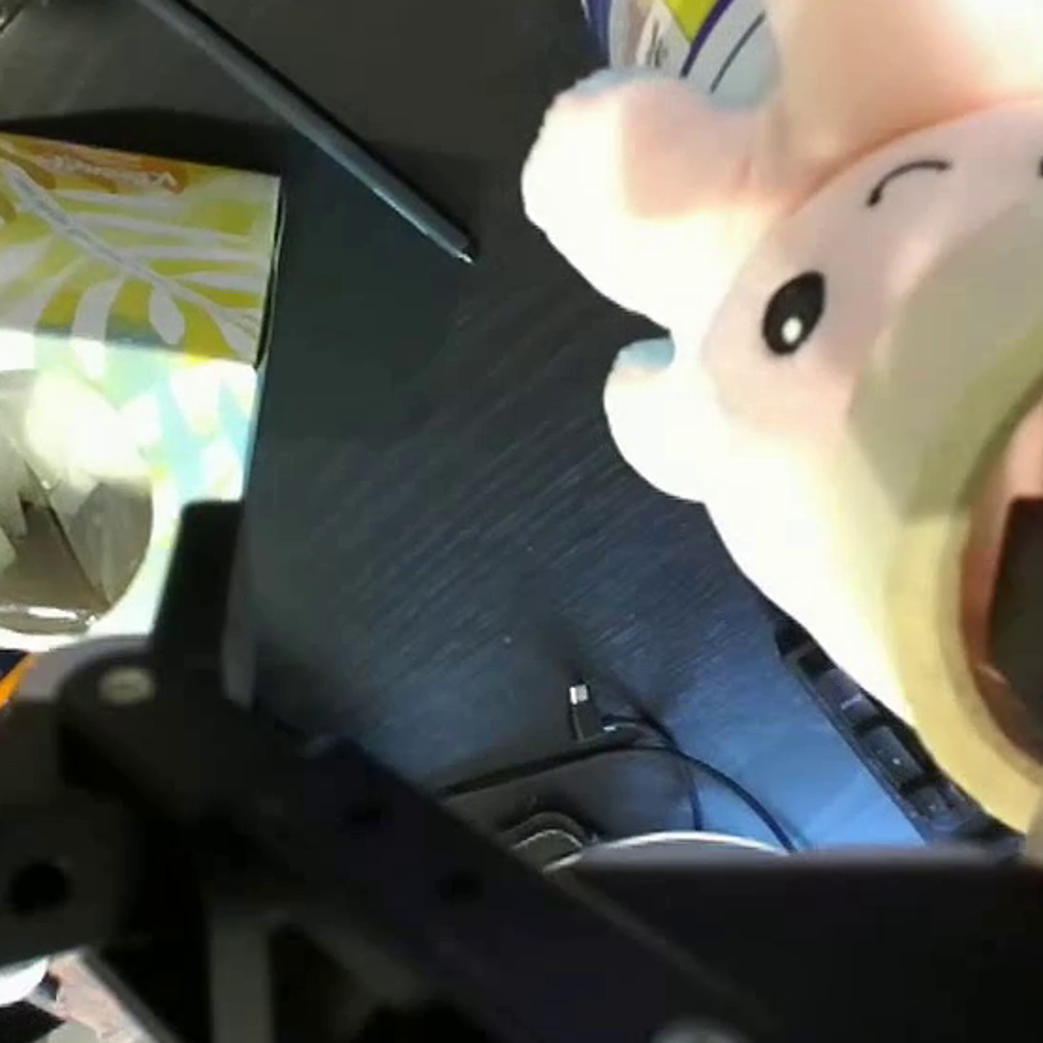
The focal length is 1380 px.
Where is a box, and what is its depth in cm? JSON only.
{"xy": [42, 312], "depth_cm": 36.8}
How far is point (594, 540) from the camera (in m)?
0.559
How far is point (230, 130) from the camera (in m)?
0.464
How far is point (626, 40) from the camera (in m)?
0.353
